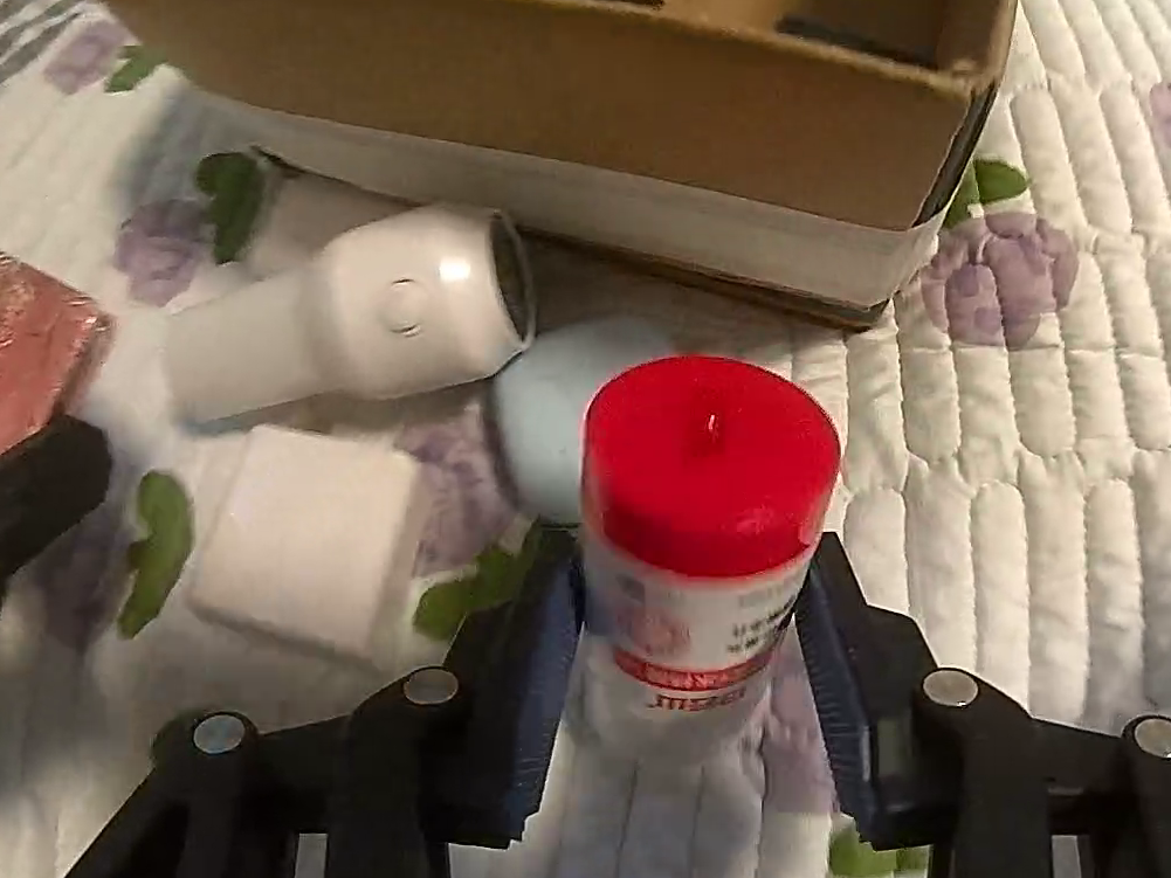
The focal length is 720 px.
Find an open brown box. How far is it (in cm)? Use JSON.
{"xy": [503, 70], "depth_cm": 11.8}
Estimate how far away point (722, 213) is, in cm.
14.2
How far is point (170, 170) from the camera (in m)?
0.21
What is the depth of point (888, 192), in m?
0.12
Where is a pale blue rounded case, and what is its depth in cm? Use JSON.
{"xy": [550, 430], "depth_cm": 16.7}
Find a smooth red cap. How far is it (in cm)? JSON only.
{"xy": [705, 526], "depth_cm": 8.4}
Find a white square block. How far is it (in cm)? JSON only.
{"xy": [303, 548], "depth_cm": 14.3}
